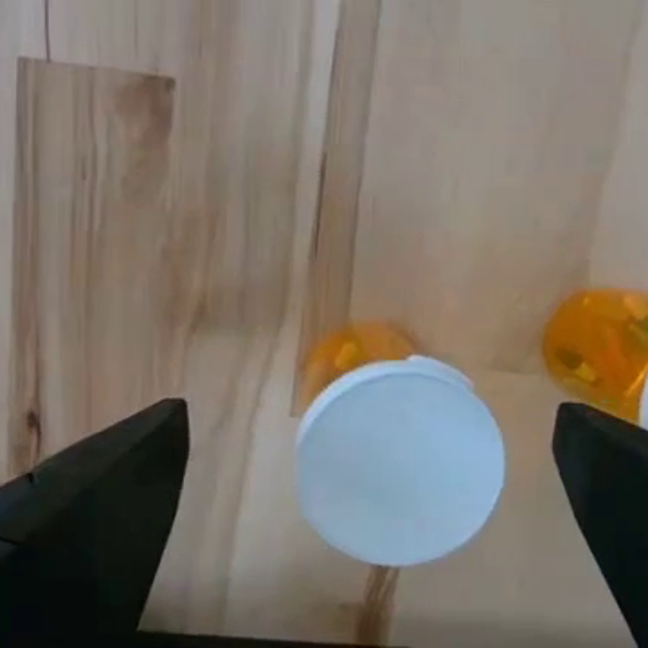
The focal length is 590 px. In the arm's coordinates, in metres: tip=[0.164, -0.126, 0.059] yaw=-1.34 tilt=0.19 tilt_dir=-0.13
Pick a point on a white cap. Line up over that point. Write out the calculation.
White cap: at (396, 443)
Spot straight below the gripper: (380, 420)
Error right in the picture ≈ 0.003 m
Error up in the picture ≈ -0.006 m
Picture right, in the arm's axes = (cos(yaw), sin(yaw)) = (cos(-1.34), sin(-1.34)) = (0.229, -0.973)
Picture up, in the arm's axes = (-sin(yaw), cos(yaw)) = (0.973, 0.229)
Move = error right * picture right + error up * picture up = 0.003 * (0.229, -0.973) + (-0.006) * (0.973, 0.229) = (-0.005, -0.004) m
New position = tip + move = (0.164, -0.126) + (-0.005, -0.004) = (0.159, -0.130) m
Distance to move = sqrt((-0.005)^2 + (-0.004)^2) = 0.006 m
Lined up to begin with (within 0.02 m)? 0.006 < 0.02, so yes
